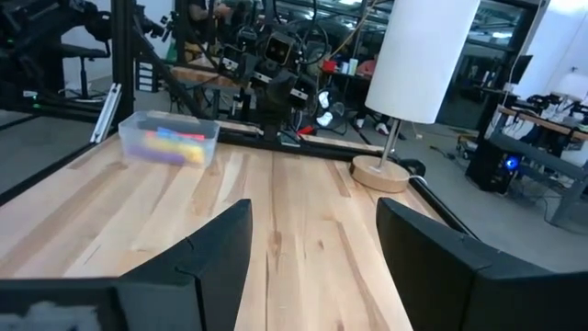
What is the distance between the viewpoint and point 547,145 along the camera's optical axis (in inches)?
126.14

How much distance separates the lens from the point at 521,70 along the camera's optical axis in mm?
4082

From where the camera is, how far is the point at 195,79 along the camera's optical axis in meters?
1.672

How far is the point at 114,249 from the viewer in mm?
370

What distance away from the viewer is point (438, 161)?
3.903 meters

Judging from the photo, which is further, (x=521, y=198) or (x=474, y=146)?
(x=474, y=146)

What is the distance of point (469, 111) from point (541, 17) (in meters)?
1.432

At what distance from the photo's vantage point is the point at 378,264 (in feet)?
1.441

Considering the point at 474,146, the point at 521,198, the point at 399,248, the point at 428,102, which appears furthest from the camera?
the point at 474,146

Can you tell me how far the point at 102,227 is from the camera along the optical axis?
1.316 feet

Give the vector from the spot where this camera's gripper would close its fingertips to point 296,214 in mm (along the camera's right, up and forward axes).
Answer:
(-3, -67, 413)

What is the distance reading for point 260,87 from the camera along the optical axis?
56.6cm

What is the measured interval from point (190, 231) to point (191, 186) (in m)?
0.132

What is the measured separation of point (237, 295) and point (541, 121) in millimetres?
3747

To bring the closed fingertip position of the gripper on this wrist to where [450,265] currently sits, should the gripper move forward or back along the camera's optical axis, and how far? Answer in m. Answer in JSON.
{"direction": "back", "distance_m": 0.042}

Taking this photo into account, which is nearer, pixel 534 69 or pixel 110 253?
pixel 110 253

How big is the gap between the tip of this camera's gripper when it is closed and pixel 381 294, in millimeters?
330

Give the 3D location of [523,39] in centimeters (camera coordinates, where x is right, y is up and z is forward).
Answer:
(325.8, 177.7, 418.3)

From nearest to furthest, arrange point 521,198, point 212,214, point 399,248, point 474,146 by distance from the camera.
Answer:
1. point 399,248
2. point 212,214
3. point 521,198
4. point 474,146

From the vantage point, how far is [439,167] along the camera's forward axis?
12.057 feet

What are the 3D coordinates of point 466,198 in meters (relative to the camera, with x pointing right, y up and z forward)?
(1.744, -0.327, 2.984)

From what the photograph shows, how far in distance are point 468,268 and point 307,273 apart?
0.355 meters

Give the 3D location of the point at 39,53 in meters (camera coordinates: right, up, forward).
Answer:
(-0.598, 0.265, 0.706)

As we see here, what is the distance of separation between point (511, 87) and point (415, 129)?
1391 mm

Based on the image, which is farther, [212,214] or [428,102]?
[428,102]

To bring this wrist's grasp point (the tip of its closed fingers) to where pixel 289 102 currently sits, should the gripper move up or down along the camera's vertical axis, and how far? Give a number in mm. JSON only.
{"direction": "up", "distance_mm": 139}

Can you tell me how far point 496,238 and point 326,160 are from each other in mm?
2248
